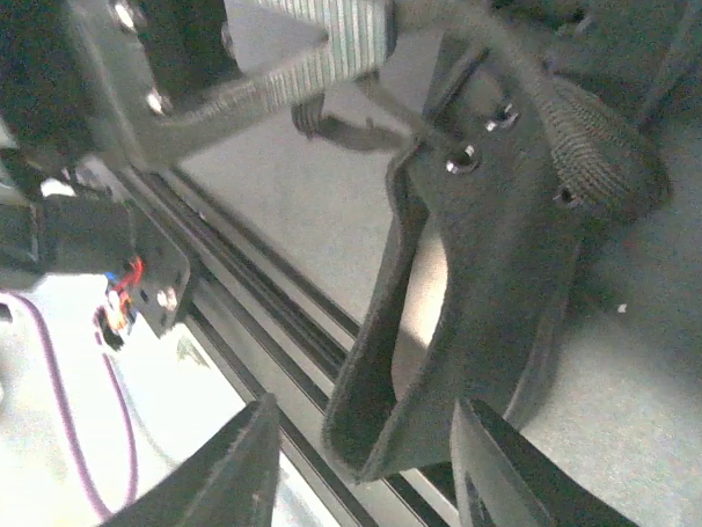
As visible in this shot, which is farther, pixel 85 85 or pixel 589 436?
pixel 589 436

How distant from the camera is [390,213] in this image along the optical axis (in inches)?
8.70

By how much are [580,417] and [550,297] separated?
0.183ft

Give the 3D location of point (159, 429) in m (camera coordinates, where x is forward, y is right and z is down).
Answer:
(0.345, -0.147, 0.127)

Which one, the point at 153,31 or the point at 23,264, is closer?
the point at 153,31

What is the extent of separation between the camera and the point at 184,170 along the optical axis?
0.345m

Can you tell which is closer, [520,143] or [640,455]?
[520,143]

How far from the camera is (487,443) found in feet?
0.253

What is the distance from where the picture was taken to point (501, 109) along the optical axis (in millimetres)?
126

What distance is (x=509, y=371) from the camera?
14.3 centimetres

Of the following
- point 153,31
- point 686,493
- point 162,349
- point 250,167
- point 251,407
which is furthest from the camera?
point 162,349

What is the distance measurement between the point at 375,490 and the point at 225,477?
0.168 m

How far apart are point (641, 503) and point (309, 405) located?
0.154 metres

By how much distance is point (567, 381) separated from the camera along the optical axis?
16.7 cm

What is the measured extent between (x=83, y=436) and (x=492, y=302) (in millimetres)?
455

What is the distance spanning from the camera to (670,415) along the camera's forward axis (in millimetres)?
147

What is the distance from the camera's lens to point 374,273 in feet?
0.739

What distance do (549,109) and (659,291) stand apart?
0.082m

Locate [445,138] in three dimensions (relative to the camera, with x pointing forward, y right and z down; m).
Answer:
(0.127, 0.026, -0.035)

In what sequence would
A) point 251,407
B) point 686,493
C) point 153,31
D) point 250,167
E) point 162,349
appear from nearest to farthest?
point 251,407, point 153,31, point 686,493, point 250,167, point 162,349

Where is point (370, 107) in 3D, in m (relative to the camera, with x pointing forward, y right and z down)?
(0.231, 0.010, -0.080)

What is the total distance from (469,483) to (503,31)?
0.104 m

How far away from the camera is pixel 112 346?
0.401 meters
